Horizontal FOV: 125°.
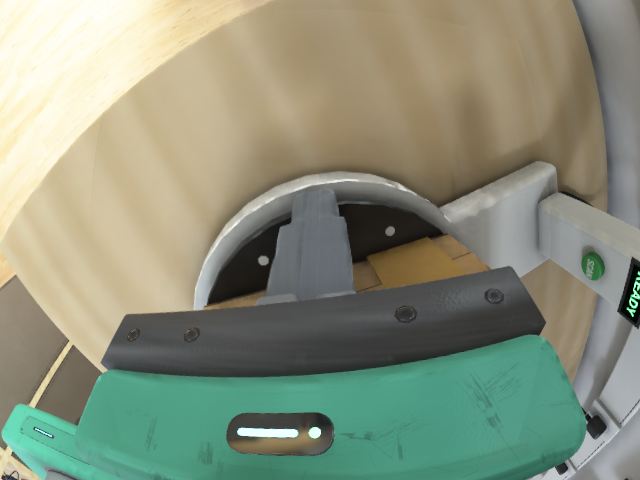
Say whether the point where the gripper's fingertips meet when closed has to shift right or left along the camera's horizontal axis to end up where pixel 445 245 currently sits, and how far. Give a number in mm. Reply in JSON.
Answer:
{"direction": "right", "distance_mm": 74}

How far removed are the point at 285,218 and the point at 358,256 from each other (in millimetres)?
48

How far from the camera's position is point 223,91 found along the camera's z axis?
15.3cm

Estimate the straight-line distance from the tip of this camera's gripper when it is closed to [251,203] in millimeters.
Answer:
48

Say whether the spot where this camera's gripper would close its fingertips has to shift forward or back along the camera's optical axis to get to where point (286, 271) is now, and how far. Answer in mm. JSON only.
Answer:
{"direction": "back", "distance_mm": 54}

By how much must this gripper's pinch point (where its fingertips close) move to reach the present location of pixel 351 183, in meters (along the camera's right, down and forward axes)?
(0.019, -0.015, 0.010)

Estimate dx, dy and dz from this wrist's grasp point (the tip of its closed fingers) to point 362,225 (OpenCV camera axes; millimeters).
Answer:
(25, 9, 10)

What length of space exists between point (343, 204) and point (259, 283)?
6.6 centimetres

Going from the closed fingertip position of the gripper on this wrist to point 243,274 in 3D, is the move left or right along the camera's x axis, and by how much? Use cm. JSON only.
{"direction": "left", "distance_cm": 4.3}

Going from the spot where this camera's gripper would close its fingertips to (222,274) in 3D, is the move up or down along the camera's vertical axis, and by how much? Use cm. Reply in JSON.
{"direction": "down", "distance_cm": 3.7}

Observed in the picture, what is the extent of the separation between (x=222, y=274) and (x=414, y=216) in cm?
11.6

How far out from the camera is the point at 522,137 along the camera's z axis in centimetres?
18.8

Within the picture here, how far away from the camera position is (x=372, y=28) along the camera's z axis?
147 mm

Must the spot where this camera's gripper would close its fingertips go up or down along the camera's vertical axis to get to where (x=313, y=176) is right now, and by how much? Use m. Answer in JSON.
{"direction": "up", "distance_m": 0.022}

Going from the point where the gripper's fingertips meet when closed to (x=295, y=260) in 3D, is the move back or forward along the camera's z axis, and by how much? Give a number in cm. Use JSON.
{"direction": "back", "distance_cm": 5.1}

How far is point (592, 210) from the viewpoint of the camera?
142 millimetres

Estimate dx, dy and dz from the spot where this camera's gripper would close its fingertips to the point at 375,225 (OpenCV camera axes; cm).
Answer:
(3.2, 0.9, 1.1)

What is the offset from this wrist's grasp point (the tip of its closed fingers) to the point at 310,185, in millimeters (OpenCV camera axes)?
(-4, -13, 7)

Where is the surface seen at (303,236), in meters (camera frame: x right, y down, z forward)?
(-0.006, -0.001, 0.114)

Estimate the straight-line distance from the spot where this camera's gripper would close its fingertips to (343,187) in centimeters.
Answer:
2.2
